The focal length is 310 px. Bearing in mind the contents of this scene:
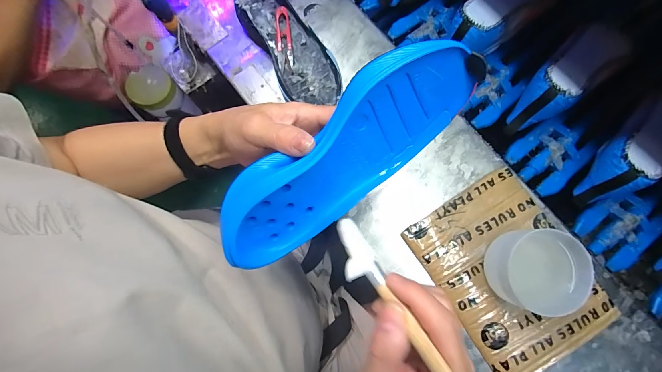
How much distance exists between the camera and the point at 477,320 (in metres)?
0.391

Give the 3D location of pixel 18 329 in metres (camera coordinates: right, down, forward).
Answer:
(-0.156, 0.072, 0.160)

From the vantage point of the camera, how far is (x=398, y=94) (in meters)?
0.251

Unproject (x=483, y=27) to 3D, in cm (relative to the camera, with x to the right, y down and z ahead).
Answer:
(21.3, -22.1, 42.1)

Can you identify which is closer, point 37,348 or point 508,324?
point 37,348

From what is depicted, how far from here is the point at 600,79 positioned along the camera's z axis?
433mm

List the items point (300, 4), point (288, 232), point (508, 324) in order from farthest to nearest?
point (300, 4)
point (508, 324)
point (288, 232)

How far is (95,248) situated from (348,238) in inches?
7.10

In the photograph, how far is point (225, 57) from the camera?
1.660ft

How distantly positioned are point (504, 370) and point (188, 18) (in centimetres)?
69.7

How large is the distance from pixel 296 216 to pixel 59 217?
0.171 m

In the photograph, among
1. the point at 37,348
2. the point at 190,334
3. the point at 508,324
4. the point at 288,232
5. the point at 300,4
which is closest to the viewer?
the point at 37,348

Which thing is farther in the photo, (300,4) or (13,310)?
(300,4)

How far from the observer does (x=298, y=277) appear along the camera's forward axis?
1.388 ft

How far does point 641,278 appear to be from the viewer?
51.6 cm

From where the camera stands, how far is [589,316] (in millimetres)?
378

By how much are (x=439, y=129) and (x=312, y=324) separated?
0.283 metres

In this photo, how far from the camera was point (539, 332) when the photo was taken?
0.378m

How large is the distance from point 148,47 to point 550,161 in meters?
0.834

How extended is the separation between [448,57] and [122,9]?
0.748 m

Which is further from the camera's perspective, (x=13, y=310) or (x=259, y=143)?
(x=259, y=143)

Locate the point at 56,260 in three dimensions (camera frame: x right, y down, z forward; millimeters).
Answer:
(-171, 47, 199)

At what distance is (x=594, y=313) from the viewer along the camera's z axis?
379mm
